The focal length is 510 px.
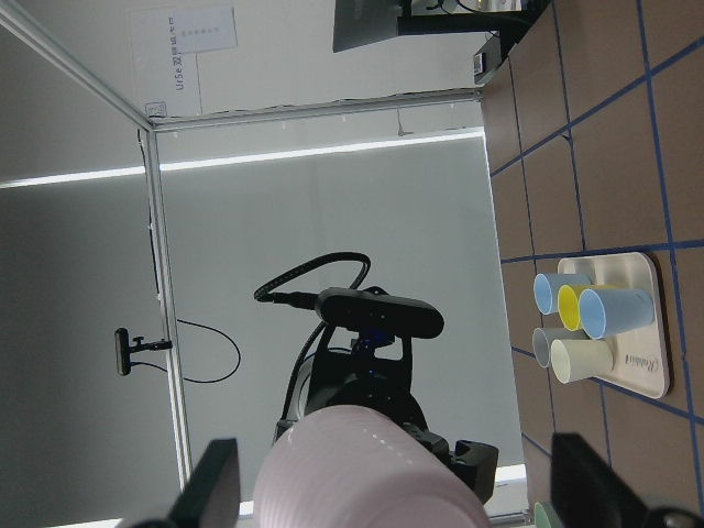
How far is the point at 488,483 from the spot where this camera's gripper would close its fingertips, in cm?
14.2

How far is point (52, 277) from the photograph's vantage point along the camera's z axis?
2.548 metres

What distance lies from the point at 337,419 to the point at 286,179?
2.428 metres

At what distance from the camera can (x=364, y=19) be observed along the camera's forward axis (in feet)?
4.019

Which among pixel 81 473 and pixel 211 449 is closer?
pixel 211 449

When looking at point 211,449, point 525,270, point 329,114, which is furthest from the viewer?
point 329,114

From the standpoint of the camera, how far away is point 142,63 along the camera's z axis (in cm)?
266.3

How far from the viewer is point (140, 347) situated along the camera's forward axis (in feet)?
4.505

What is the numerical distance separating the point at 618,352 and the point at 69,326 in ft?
8.264

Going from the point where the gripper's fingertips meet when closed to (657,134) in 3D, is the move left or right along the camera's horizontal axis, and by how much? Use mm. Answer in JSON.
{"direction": "right", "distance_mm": 404}

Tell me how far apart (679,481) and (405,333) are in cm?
64.2

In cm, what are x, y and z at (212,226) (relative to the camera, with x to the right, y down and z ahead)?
(-71.0, -19.1, 256.9)

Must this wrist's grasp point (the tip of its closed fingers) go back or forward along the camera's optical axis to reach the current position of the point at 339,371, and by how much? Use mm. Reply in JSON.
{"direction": "forward", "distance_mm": 185}

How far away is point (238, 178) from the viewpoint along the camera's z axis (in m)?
2.569

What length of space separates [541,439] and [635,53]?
0.906m

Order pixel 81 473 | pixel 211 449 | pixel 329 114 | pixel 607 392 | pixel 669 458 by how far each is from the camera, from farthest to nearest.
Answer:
pixel 81 473 → pixel 329 114 → pixel 607 392 → pixel 669 458 → pixel 211 449

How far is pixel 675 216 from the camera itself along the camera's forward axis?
2.232 feet

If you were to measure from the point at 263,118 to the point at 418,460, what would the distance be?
137.6cm

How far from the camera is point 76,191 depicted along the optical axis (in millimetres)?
2551

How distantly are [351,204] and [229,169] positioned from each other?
636mm

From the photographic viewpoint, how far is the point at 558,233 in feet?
3.404

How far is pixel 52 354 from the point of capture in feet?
8.355

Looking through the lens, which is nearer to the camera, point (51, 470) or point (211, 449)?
point (211, 449)

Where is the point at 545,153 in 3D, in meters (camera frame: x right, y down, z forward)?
(0.392, -0.228, 1.052)

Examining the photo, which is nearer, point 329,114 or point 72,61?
point 72,61

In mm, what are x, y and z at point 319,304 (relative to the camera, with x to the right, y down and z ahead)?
(-24, 27, 350)

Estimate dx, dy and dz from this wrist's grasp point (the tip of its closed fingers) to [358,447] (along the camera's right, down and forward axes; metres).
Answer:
(-0.010, 0.006, 0.019)
